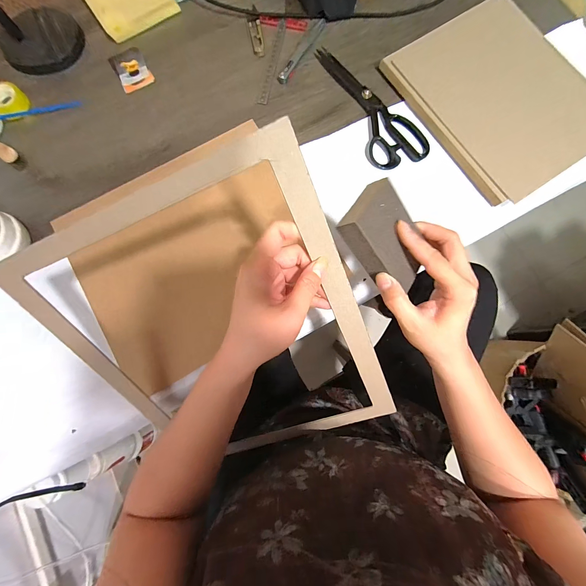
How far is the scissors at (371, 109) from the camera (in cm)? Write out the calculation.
Opposite edges: (314, 52), (429, 151)
Real size across the view ≈ 24.0 cm
Size in the image = sqrt((429 - 314)^2 + (151 - 52)^2) = 152 px
Focal length ≈ 280 px
Distance from the camera = focal length * real size / size in the image = 280 * 24.0 / 152 = 44.2 cm
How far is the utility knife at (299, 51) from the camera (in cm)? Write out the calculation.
Opposite edges: (324, 19), (281, 84)
Real size across the view ≈ 12.8 cm
Size in the image = sqrt((324 - 281)^2 + (84 - 19)^2) = 78 px
Distance from the camera = focal length * real size / size in the image = 280 * 12.8 / 78 = 45.9 cm
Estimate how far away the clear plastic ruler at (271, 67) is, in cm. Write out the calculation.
Opposite edges: (284, 19), (261, 104)
Real size across the view ≈ 14.3 cm
Size in the image = sqrt((284 - 261)^2 + (104 - 19)^2) = 88 px
Distance from the camera = focal length * real size / size in the image = 280 * 14.3 / 88 = 45.5 cm
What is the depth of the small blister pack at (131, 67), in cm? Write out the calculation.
Opposite edges: (122, 51), (142, 88)
Real size across the view ≈ 6.8 cm
Size in the image = sqrt((142 - 122)^2 + (88 - 51)^2) = 42 px
Distance from the camera = focal length * real size / size in the image = 280 * 6.8 / 42 = 45.3 cm
